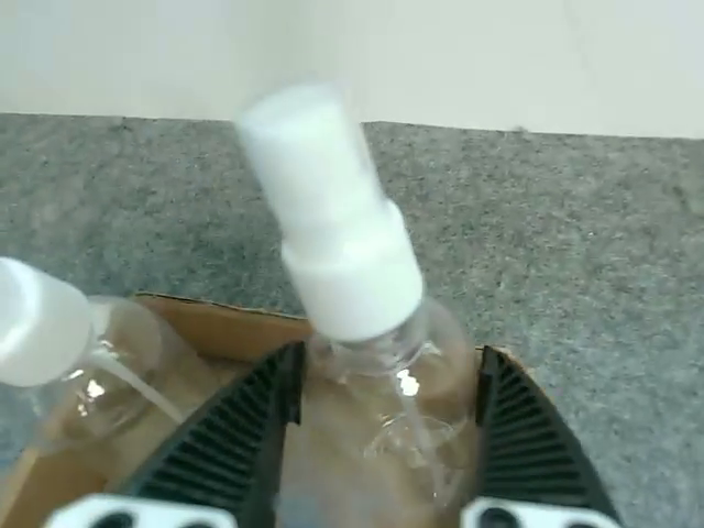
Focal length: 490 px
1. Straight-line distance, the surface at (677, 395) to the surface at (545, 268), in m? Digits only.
0.069
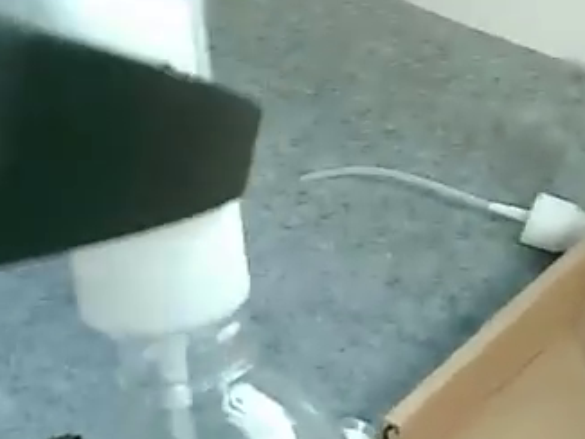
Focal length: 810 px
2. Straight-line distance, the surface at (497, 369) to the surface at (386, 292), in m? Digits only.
0.066
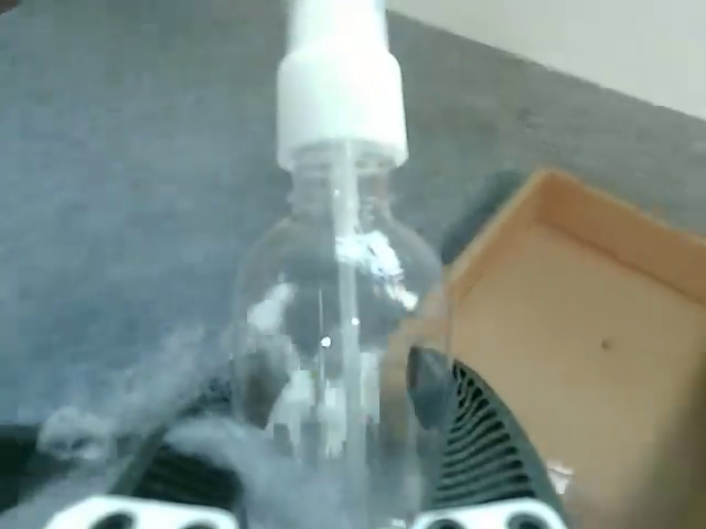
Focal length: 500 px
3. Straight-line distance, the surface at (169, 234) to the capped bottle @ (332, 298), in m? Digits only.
0.252
